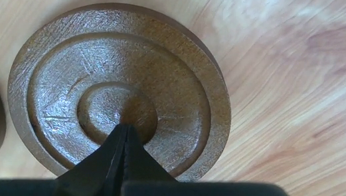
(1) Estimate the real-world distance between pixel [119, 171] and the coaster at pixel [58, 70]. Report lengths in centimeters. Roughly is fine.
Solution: 6 cm.
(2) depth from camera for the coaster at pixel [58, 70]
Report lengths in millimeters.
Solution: 124 mm.
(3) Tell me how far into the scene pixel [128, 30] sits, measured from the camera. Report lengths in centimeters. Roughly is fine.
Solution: 11 cm.
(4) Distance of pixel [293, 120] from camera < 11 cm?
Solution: No.
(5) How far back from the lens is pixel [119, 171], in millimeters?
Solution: 90 mm.
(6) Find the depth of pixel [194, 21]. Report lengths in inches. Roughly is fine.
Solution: 5 in.
